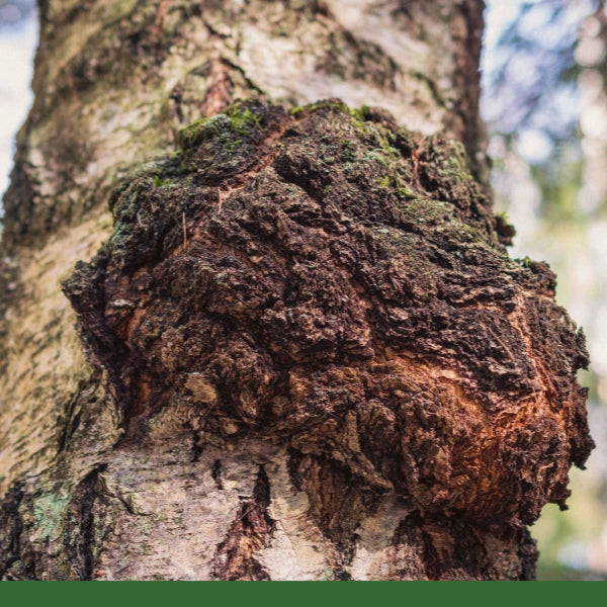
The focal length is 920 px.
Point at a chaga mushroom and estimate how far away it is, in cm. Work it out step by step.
Pixel: (339, 311)
Opposite edges: (112, 197), (590, 440)
Size in pixels = √((590 - 112)² + (440 - 197)²) = 536 px
True size ≈ 30.0 cm
Depth = focal length × true size / size in pixels = 920 × 30.0 / 536 = 51.5 cm
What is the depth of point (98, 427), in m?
0.543
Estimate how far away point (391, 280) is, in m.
0.513
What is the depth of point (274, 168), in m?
0.542
